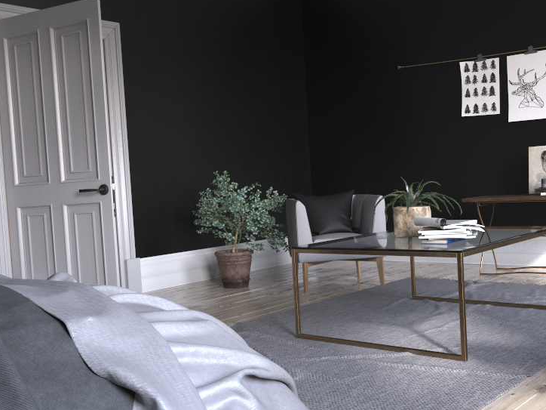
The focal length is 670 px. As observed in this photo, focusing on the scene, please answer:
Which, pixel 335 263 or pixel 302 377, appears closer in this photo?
pixel 302 377

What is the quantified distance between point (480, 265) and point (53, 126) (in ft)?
13.0

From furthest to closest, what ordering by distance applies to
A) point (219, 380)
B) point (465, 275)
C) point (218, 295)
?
point (465, 275) > point (218, 295) > point (219, 380)

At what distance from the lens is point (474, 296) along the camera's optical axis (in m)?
5.14

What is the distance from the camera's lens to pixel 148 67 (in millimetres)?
6471

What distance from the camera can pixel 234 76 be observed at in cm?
737

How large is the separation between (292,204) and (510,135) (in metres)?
2.40

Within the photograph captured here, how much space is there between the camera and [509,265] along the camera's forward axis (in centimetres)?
677

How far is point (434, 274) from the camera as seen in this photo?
6.45 meters

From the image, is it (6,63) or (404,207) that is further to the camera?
(6,63)

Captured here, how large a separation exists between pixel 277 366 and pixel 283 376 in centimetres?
5

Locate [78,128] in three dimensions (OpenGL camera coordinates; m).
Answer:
(-1.46, 0.57, -4.99)

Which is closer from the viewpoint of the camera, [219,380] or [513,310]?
[219,380]

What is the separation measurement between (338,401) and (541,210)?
14.6 feet

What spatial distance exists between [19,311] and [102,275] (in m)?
3.55

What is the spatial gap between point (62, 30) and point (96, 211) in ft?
4.53

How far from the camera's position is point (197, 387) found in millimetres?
1475

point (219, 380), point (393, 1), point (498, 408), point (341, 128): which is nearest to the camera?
point (219, 380)

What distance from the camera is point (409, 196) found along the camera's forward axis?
4219 millimetres

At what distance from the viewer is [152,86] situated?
650 cm

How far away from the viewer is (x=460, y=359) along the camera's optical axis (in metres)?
3.40

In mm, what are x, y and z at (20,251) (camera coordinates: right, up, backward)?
(-2021, -374, -5282)

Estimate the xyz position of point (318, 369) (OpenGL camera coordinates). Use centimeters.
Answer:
(23, -83, -337)
